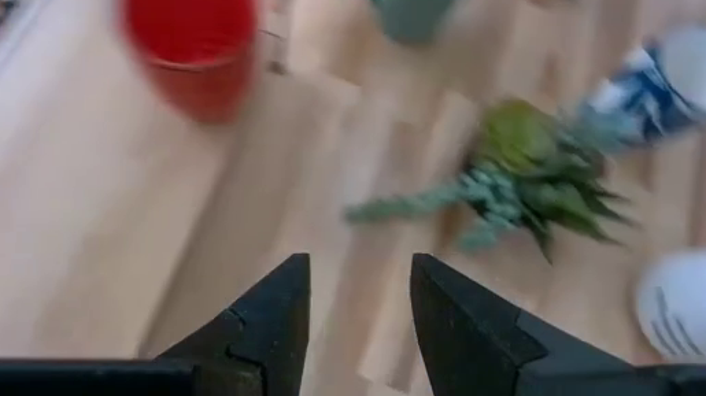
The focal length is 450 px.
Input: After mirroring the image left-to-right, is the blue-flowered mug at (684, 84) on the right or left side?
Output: Left.
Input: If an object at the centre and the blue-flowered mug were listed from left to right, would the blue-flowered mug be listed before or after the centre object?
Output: After.
